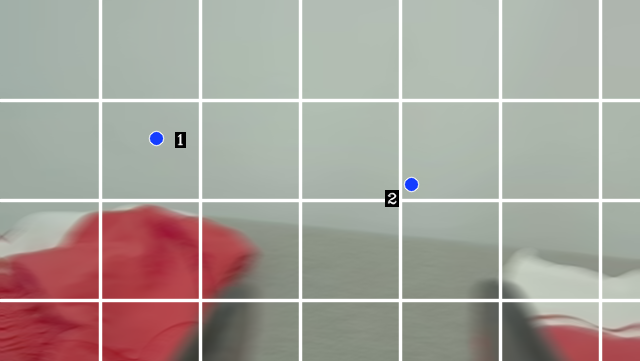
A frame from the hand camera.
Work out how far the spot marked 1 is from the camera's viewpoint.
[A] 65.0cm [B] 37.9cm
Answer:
[A]
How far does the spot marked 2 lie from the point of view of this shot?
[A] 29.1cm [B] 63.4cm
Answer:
[B]
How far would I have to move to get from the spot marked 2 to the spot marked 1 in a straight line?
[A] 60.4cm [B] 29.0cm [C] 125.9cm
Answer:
[B]
